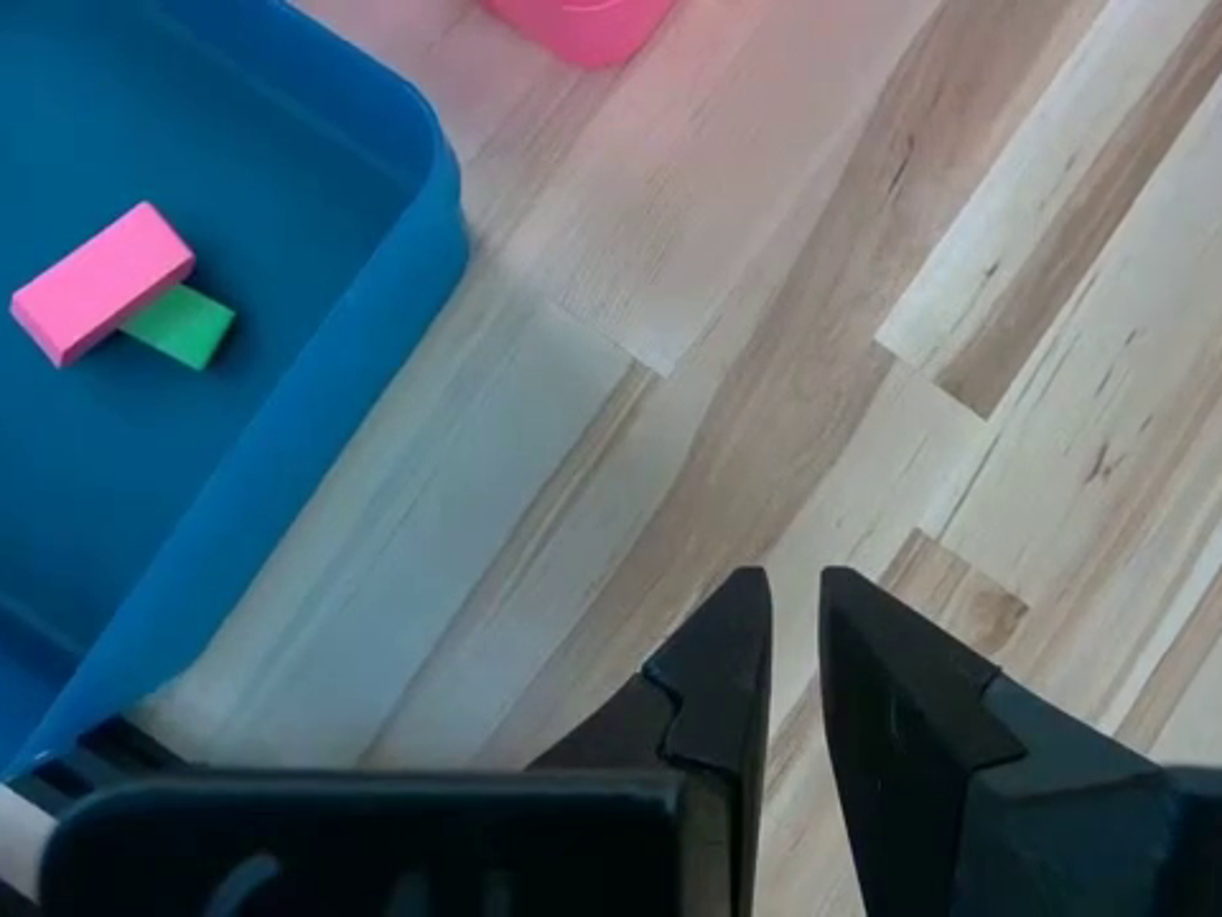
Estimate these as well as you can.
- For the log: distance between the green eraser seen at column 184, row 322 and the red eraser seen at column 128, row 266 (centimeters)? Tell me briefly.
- Estimated: 1.9 centimetres.
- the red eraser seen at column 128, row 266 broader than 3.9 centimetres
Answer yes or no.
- no
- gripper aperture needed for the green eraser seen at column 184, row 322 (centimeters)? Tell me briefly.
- I'd estimate 2.2 centimetres.
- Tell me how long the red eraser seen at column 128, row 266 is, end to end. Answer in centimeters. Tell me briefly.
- Approximately 4.6 centimetres.
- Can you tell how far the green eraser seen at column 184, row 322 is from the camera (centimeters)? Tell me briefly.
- Roughly 23.4 centimetres from the viewpoint.
